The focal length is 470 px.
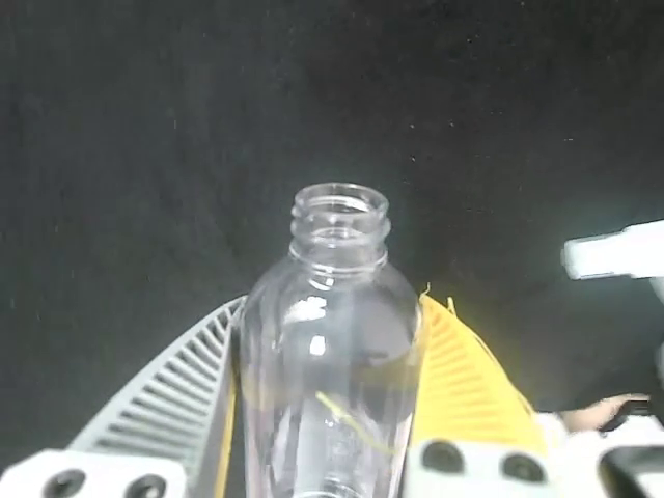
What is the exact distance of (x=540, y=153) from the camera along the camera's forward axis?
186 millimetres

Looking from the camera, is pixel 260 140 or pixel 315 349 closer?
pixel 315 349

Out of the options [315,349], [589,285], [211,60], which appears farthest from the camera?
[589,285]

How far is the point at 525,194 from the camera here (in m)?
0.19

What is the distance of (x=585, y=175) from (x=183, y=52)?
161mm

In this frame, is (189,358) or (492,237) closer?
(189,358)

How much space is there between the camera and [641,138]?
18.5 centimetres

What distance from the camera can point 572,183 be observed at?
0.19 metres

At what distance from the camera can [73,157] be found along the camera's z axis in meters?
0.18

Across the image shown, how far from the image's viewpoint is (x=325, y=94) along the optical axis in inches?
6.76

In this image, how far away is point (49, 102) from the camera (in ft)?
0.56

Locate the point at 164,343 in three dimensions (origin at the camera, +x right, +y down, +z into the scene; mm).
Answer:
(-72, 47, 220)

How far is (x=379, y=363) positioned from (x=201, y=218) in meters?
0.12

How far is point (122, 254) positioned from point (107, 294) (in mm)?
22

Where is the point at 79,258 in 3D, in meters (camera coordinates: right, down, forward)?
(-0.101, 0.007, 0.199)

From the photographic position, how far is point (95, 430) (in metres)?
0.08

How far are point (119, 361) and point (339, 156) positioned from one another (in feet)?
0.47
